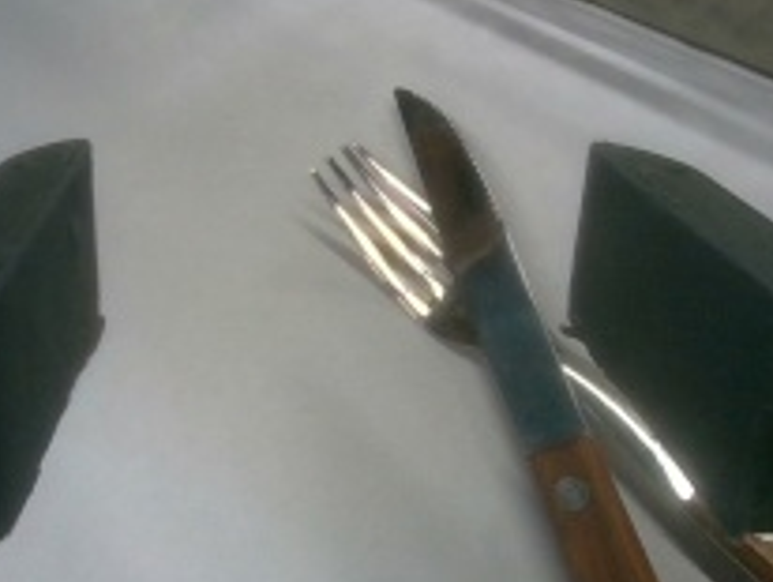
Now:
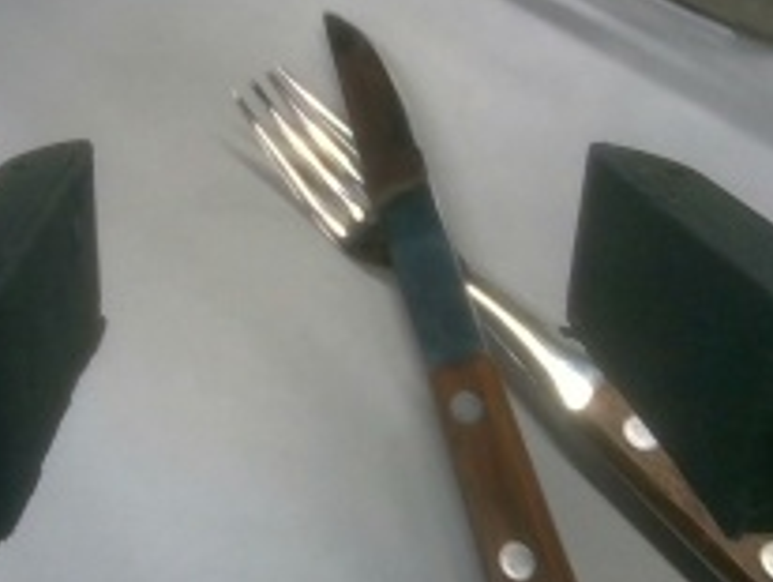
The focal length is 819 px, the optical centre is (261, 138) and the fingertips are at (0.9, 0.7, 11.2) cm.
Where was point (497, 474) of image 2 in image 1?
[611, 567]
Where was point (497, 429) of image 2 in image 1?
[606, 516]
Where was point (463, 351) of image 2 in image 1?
[562, 432]
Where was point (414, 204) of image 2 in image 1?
[498, 277]
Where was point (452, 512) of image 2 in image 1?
out of view
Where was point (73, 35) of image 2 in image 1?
[140, 112]
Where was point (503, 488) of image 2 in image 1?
out of view
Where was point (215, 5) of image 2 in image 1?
[283, 83]
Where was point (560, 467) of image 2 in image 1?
[677, 560]
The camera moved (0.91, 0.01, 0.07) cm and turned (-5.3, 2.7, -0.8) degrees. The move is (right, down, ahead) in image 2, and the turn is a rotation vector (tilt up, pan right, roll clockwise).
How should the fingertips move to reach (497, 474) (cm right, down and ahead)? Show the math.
Match in image 1: (611, 567)
Lens distortion: small
With the camera's turn undone = (611, 567) rotated by (5.3, -2.7, 0.8) degrees = (548, 472)
Disparity in x = 548 − 497 = 51 px
Pixels from centre = 548 − 261 = 287 px
Depth = (focal length × move right − pixels from centre × move ahead) ÷ disparity = (819 × 0.91 − 287 × 0.07) ÷ 51 = (745.29 − 20.09) ÷ 51 = 725.2 ÷ 51 = 14.2 cm
Right of the camera = (x − centre x) × depth ÷ focal length = (497 − 261) × 14.2 ÷ 819 = 4.1 cm
Down from the camera = (y − centre y) × depth ÷ focal length = (474 − 138) × 14.2 ÷ 819 = 5.8 cm
Offset = (right, down, depth) − fingertips = (4.1, 5.8, 14.2) − (0.9, 0.7, 11.2) = (3.2, 5.1, 3.0) cm
Is that point where the fingertips would close? no
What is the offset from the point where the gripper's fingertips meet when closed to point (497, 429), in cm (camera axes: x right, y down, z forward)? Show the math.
Match in image 1: (606, 516)
Lens distortion: small
With the camera's turn undone = (606, 516) rotated by (5.3, -2.7, 0.8) degrees = (545, 426)
Disparity in x = 545 − 497 = 48 px
Pixels from centre = 545 − 261 = 284 px
Depth = (focal length × move right − pixels from centre × move ahead) ÷ disparity = (819 × 0.91 − 284 × 0.07) ÷ 48 = (745.29 − 19.88) ÷ 48 = 725.41 ÷ 48 = 15.1 cm
Right of the camera = (x − centre x) × depth ÷ focal length = (497 − 261) × 15.1 ÷ 819 = 4.4 cm
Down from the camera = (y − centre y) × depth ÷ focal length = (429 − 138) × 15.1 ÷ 819 = 5.4 cm
Offset = (right, down, depth) − fingertips = (4.4, 5.4, 15.1) − (0.9, 0.7, 11.2) = (3.5, 4.7, 3.9) cm
Is that point where the fingertips would close? no
